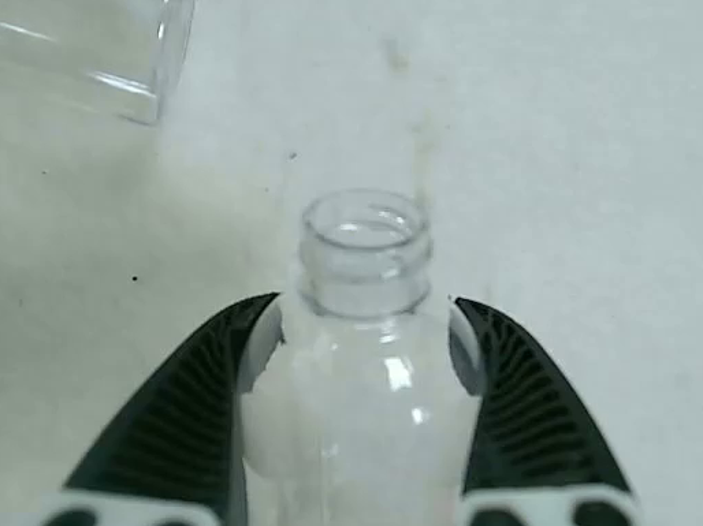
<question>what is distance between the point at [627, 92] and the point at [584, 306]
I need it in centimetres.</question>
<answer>A string stretched from the point at [627, 92] to the point at [584, 306] would measure 7.1 cm.</answer>
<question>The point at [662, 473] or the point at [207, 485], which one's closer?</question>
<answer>Checking the point at [207, 485] against the point at [662, 473], the one with less depth is the point at [207, 485].</answer>
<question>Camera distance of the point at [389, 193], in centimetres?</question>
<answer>The camera's distance to the point at [389, 193] comes out to 18.0 cm.</answer>
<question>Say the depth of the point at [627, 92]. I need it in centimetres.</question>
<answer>The camera sees the point at [627, 92] at a depth of 19.6 cm.</answer>
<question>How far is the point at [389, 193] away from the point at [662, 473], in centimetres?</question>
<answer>Between the point at [389, 193] and the point at [662, 473], the distance is 12.9 cm.</answer>
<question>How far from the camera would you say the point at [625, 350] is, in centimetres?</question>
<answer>Along the camera's viewing axis, the point at [625, 350] is 19.8 cm out.</answer>
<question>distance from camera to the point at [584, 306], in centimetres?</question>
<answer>The depth of the point at [584, 306] is 19.6 cm.</answer>
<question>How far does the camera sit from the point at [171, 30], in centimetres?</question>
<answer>Measured from the camera, the point at [171, 30] is 16.9 cm away.</answer>
